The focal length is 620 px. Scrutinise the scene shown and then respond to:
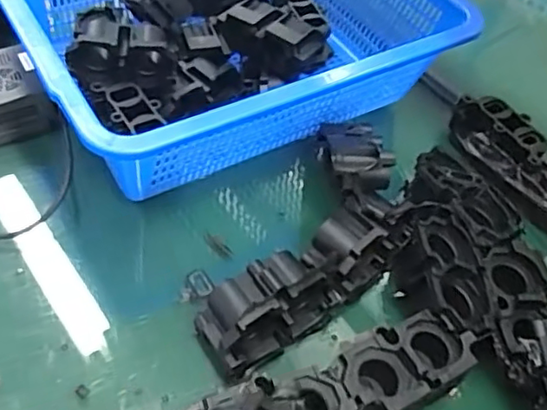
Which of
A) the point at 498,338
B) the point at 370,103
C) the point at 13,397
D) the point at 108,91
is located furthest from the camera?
the point at 370,103

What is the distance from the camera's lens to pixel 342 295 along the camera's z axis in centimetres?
49.2

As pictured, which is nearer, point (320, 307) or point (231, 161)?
point (320, 307)

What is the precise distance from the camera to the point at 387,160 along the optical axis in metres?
0.502

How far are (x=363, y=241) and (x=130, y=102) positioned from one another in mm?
234

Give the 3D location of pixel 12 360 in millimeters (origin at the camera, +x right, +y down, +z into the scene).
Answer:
(-186, 109, 439)

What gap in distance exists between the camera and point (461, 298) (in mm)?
485

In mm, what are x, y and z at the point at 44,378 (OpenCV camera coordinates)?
(-160, 119, 435)

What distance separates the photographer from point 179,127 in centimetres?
42.7

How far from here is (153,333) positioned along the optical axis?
0.597 m

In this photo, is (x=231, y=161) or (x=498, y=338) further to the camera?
(x=231, y=161)

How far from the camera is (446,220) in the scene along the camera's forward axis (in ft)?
1.699

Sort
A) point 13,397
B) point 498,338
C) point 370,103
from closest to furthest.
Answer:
point 13,397, point 498,338, point 370,103

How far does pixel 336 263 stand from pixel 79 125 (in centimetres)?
22.0

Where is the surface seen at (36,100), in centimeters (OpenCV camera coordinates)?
(-21.6, -9.5, 53.8)

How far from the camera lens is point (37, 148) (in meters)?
0.580

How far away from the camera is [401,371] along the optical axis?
1.442 ft

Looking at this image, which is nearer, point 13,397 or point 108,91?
point 13,397

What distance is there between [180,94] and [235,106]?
12.2 centimetres

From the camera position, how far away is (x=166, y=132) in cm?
42.4

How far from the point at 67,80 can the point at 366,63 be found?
241 millimetres

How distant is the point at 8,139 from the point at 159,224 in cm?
16.4

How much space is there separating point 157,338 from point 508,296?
0.311 meters
